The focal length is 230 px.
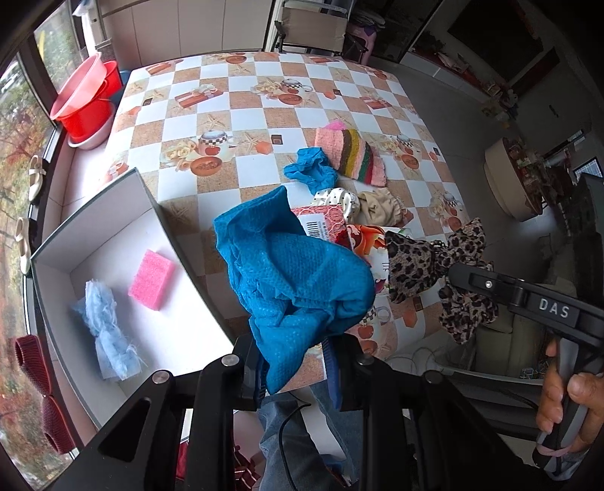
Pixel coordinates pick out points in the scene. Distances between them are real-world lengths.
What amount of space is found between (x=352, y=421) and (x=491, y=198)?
2.055 metres

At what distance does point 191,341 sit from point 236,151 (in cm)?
30.2

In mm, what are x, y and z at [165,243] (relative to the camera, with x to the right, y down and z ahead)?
(-183, -20, 289)

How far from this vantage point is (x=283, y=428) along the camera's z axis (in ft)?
1.462

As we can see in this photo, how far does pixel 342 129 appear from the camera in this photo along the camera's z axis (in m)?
0.364

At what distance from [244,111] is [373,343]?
1.541ft

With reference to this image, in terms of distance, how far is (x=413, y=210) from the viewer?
41.0 centimetres

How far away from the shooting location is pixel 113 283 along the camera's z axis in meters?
0.256

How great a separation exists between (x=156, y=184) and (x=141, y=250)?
0.109 meters

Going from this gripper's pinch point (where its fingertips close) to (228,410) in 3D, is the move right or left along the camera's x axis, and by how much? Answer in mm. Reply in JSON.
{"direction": "left", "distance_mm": 20}

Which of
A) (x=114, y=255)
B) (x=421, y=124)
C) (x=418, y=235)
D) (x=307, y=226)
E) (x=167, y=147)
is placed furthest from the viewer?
(x=421, y=124)

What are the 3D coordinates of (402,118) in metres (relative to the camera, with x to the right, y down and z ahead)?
(0.282, -0.371, 0.487)

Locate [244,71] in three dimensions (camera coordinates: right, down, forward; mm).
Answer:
(-122, -438, 404)

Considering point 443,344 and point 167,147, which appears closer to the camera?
point 167,147

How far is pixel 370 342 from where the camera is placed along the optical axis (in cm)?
31.9

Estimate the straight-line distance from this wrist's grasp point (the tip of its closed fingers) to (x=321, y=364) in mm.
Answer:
204

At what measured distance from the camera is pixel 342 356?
82 millimetres

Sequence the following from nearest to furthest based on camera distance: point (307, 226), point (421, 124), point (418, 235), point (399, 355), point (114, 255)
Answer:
point (307, 226), point (114, 255), point (418, 235), point (421, 124), point (399, 355)

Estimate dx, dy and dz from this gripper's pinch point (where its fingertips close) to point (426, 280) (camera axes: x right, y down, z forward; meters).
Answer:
(0.099, -0.018, 0.026)

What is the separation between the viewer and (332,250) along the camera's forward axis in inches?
3.31

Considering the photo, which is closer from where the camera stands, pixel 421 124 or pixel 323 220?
pixel 323 220

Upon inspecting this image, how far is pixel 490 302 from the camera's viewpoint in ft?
0.439

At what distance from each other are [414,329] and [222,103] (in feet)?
1.800

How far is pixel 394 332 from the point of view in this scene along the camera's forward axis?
1.090 ft

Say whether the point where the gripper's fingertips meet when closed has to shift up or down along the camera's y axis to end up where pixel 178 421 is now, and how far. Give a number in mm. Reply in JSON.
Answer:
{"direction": "down", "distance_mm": 20}

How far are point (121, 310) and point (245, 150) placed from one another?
31.7 cm

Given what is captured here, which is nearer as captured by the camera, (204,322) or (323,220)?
(323,220)
